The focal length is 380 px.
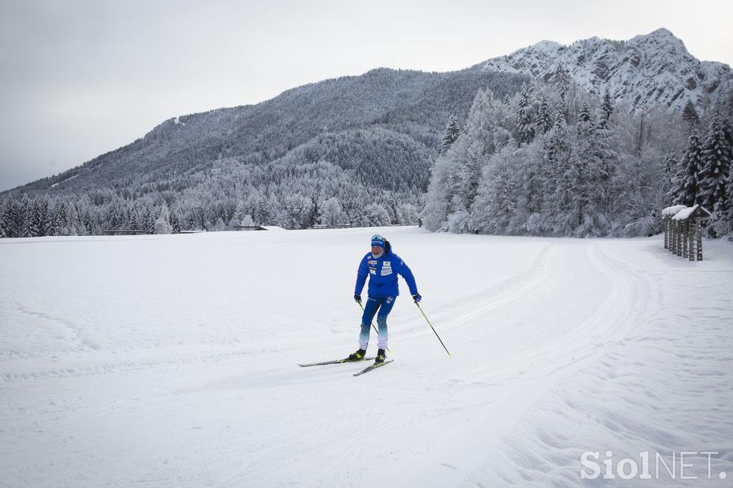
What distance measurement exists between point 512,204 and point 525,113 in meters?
13.0

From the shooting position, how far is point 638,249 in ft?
93.1

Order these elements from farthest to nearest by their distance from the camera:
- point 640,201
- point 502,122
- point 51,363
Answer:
1. point 502,122
2. point 640,201
3. point 51,363

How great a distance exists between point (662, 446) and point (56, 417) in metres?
7.16

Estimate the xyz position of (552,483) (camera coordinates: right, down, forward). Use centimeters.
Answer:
(172, 221, 355)

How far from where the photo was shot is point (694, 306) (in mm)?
10511

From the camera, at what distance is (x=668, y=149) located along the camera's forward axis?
48432mm

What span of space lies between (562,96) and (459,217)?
66.8 feet

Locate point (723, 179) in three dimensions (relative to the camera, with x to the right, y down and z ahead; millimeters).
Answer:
(30626, -5525, 33189)

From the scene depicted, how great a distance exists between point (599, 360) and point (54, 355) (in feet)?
33.5

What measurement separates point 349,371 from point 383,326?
1.03 m

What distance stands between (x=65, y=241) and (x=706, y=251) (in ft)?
194

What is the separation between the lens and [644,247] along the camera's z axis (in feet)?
99.5

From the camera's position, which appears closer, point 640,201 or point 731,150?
point 731,150

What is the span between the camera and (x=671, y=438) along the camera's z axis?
13.9 feet

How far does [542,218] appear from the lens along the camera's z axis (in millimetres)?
46617

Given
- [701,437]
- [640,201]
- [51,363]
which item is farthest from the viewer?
[640,201]

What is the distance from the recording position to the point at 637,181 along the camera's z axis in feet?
143

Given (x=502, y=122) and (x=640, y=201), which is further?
(x=502, y=122)

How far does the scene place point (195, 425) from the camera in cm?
471

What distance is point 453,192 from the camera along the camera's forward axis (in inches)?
2203

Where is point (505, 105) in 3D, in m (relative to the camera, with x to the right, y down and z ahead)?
(20.12, -20.02, 55.50)

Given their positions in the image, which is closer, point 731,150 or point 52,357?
point 52,357
